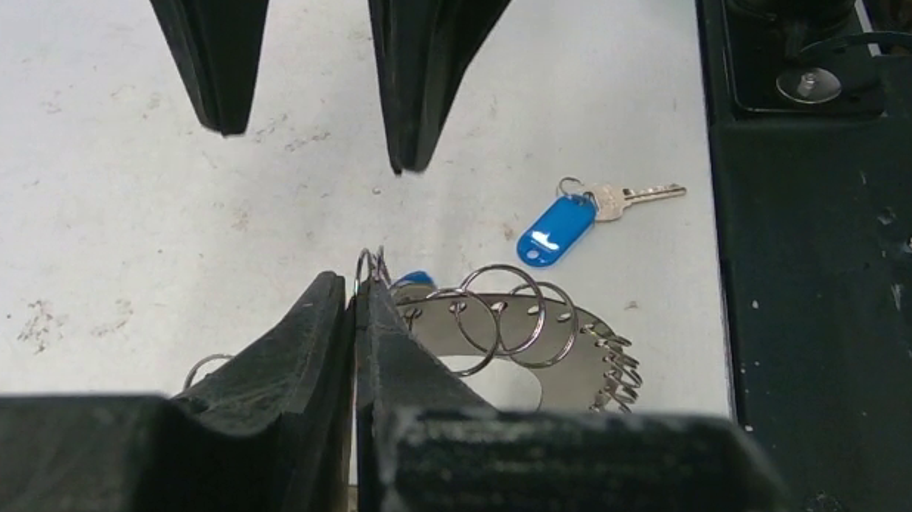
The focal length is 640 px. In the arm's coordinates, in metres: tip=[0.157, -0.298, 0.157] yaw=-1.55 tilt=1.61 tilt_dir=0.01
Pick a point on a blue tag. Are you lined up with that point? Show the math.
Blue tag: pixel (568, 217)
Where the gripper would land, going straight down: (435, 492)
Offset right in the image ≈ 0.075 m
Offset up in the image ≈ 0.127 m
Image right, in the arm's axes = (cos(yaw), sin(yaw)) = (cos(-1.55), sin(-1.55)) = (0.021, -1.000)
Image up, in the arm's axes = (-sin(yaw), cos(yaw)) = (1.000, 0.021)
Move = offset right · image right + offset up · image up = 0.075 · (0.021, -1.000) + 0.127 · (1.000, 0.021) = (0.129, -0.072) m
New position = tip + move = (0.157, -0.298) + (0.129, -0.072) = (0.286, -0.370) m
Distance to move = √(0.129² + (-0.072)²) = 0.148 m
Lined up (within 0.02 m)? 0.148 ≥ 0.02, so no
